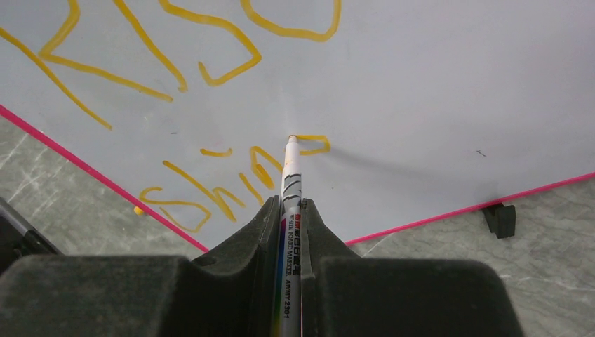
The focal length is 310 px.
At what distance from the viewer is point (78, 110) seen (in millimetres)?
157

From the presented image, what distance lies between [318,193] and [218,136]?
86 millimetres

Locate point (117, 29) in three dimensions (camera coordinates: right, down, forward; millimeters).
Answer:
(-80, -60, 130)

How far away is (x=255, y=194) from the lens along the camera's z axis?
0.727 ft

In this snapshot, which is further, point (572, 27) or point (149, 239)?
point (149, 239)

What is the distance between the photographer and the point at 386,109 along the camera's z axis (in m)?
0.175

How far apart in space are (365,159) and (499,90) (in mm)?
86

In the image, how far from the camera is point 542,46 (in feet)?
0.511

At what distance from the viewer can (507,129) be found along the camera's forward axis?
0.194 m

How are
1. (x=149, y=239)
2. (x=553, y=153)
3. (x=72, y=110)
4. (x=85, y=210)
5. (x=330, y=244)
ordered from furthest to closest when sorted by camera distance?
1. (x=85, y=210)
2. (x=149, y=239)
3. (x=553, y=153)
4. (x=72, y=110)
5. (x=330, y=244)

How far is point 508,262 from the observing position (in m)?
0.260

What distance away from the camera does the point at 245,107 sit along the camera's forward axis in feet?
0.544

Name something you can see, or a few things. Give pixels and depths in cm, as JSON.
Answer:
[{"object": "white marker", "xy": [289, 210], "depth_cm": 13.2}]

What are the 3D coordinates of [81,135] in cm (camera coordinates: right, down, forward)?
(-12.5, -1.8, 16.9)

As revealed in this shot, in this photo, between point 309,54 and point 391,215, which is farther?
point 391,215

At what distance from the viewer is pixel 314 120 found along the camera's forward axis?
0.579 feet

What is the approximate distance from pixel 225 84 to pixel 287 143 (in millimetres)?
52
